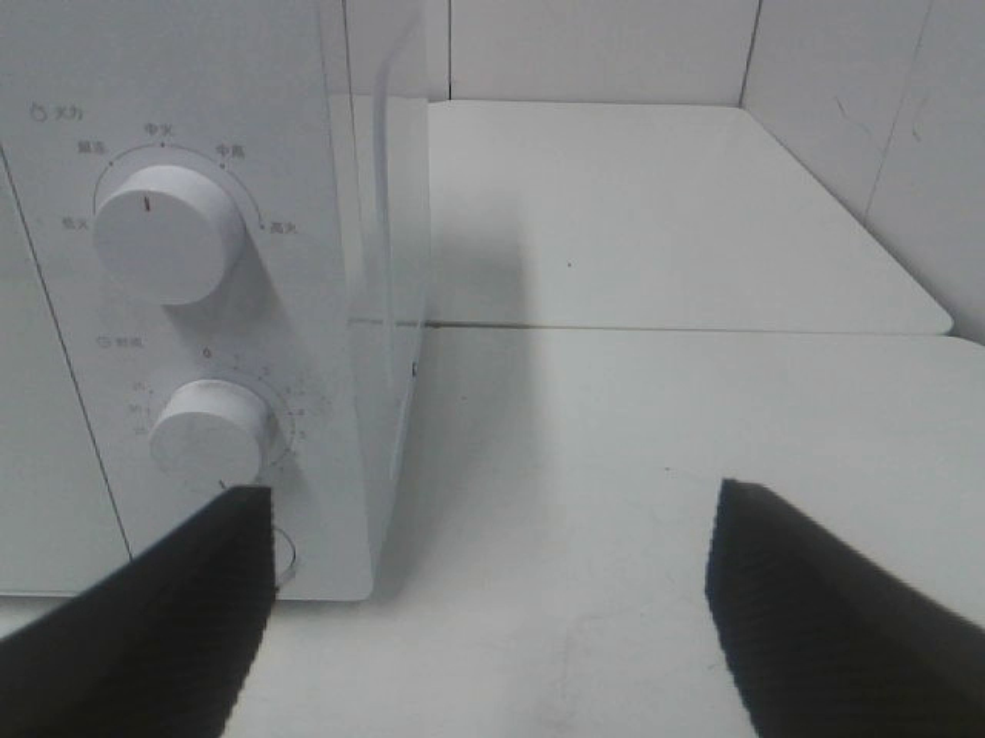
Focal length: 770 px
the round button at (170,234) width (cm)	4.1
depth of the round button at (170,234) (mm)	220
